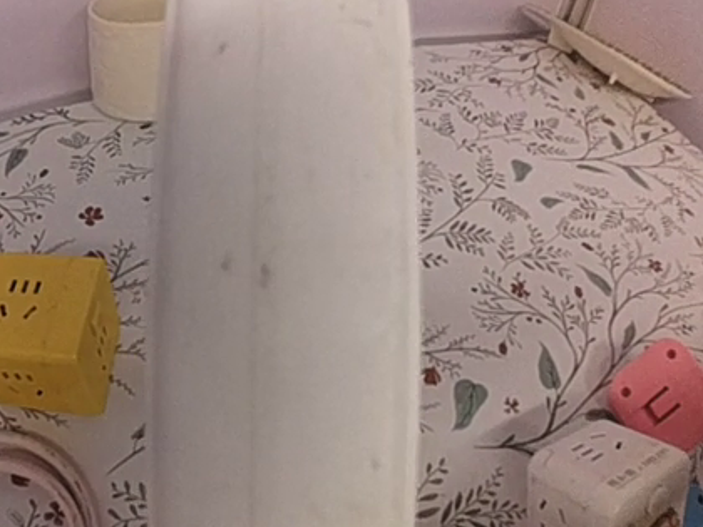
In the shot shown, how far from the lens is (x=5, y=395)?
0.778ft

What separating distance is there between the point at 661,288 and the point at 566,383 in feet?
0.458

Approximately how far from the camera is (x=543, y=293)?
0.366m

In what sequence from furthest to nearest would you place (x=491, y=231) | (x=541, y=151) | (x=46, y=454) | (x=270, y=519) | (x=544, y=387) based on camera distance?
(x=541, y=151) > (x=491, y=231) > (x=544, y=387) > (x=46, y=454) > (x=270, y=519)

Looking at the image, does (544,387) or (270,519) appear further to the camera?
(544,387)

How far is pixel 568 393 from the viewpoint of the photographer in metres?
0.317

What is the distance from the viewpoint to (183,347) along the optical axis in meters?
0.055

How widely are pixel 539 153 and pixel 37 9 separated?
43.6cm

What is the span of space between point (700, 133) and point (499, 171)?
0.364 metres

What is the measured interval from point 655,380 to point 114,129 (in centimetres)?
41.1

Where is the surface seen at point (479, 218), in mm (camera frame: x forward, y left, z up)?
(404, -92, 32)

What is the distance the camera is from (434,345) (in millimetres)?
323

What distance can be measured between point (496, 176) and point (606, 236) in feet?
0.326

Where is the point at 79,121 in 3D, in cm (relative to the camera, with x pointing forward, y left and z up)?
(40.5, 21.2, 11.5)

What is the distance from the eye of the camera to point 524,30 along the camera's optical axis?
0.694 metres

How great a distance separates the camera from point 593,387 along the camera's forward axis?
32.3cm

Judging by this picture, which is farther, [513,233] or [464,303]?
[513,233]

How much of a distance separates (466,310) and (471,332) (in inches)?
0.62

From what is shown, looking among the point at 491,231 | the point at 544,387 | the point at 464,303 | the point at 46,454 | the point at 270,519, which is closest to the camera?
the point at 270,519

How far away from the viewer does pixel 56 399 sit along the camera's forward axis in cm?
23.9

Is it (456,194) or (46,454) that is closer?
(46,454)

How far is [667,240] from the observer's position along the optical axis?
43.4 cm

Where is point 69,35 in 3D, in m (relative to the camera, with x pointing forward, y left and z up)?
(0.411, 0.230, 0.195)
